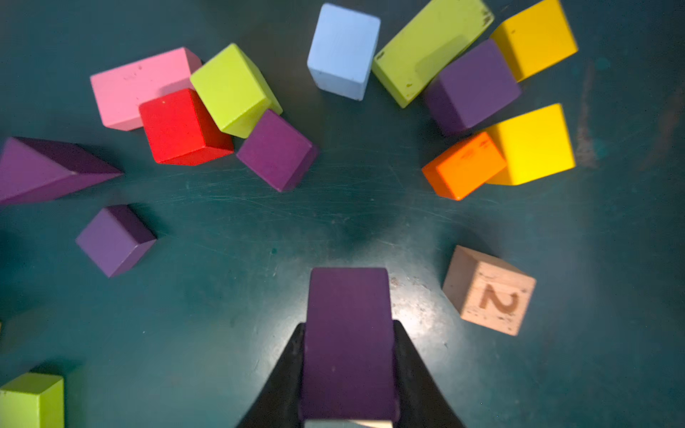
How much is the distance from the counter near (334, 222) to the bare wooden cube near (489, 291)? A rough figure will do. Tell me briefly.
=> 91mm or so.
Which is the closer of the two, the purple oblong brick near (348, 293) or the counter near (334, 222)? Tell me briefly.
=> The purple oblong brick, it seems.
What's the camera depth reading for the bare wooden cube near (489, 291)? A rough figure will do. Tell me briefly.
=> Somewhere near 122mm.
